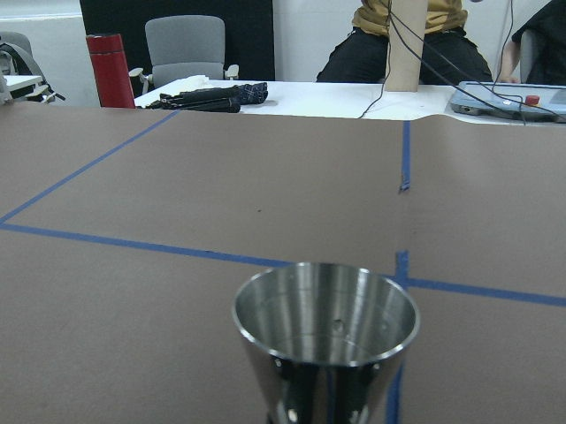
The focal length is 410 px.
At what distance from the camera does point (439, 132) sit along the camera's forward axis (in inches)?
23.78

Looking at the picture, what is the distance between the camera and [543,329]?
27.5 cm

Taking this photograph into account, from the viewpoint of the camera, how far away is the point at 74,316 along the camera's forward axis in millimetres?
303

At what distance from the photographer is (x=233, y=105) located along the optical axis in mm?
1049

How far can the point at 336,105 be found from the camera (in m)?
1.11

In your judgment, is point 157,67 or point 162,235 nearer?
point 162,235

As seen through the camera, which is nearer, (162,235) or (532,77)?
(162,235)

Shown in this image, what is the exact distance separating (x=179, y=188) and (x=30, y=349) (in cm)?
24.0

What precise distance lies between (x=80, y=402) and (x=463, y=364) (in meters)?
0.23

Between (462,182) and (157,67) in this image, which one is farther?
(157,67)

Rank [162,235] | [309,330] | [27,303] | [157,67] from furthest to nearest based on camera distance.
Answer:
[157,67] → [162,235] → [27,303] → [309,330]

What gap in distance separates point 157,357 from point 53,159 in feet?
1.39

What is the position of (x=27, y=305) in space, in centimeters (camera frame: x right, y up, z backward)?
(-19.7, -7.0, -31.6)

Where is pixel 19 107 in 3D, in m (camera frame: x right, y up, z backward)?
(-0.529, 0.215, -0.821)

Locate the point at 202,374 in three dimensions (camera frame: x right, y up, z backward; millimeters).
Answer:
(-51, -99, -255)

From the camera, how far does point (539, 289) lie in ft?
1.01

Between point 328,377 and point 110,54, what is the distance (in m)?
0.79

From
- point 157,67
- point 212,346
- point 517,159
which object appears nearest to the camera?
point 212,346

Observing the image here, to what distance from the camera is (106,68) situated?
778 millimetres

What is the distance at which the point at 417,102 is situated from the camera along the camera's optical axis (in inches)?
43.30

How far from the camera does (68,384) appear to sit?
253 millimetres

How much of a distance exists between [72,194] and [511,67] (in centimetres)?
188.6

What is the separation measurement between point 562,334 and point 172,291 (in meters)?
0.28
